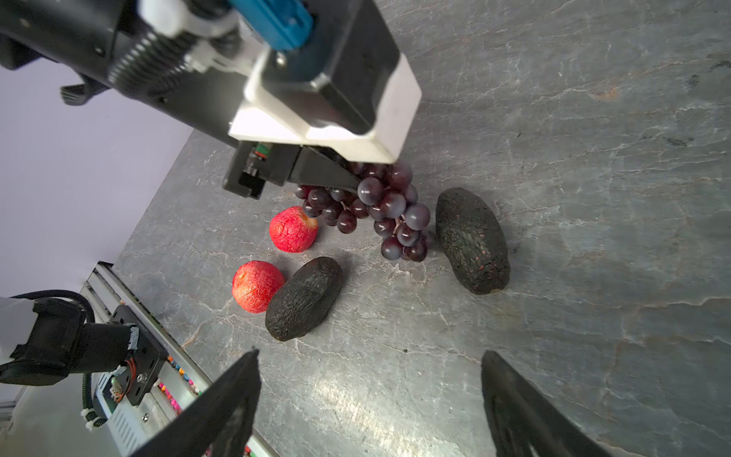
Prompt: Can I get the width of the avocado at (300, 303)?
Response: 5.3 cm

